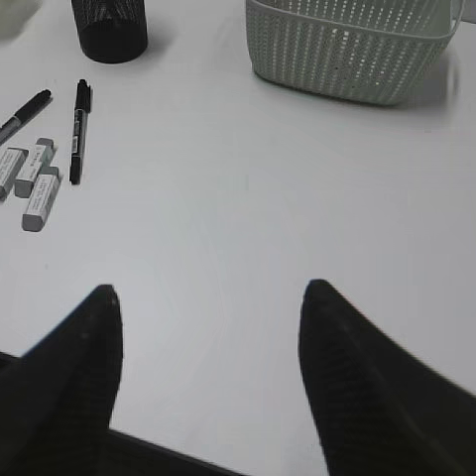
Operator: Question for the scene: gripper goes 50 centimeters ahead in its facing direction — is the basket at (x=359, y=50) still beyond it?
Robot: no
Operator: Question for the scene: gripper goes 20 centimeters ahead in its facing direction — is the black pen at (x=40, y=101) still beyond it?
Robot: yes
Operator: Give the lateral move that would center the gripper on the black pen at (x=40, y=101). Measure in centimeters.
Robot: Something like 17 centimeters left.
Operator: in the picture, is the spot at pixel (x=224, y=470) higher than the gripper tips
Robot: No.
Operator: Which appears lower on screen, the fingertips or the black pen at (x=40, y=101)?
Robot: The fingertips are lower in the photo.
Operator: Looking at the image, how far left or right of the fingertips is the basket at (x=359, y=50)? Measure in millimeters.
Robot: Around 145 millimeters right.
